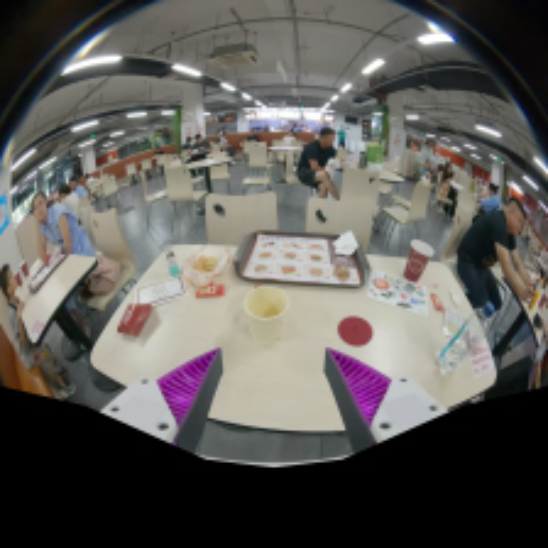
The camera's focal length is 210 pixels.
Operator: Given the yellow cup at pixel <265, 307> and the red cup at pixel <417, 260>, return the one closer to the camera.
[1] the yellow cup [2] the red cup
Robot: [1]
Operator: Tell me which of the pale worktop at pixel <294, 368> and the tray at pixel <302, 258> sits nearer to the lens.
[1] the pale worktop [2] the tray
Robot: [1]
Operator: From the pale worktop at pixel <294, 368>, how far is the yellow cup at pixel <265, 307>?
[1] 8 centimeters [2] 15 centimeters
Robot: [2]
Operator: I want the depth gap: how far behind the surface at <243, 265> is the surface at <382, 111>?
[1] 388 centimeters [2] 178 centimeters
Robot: [1]
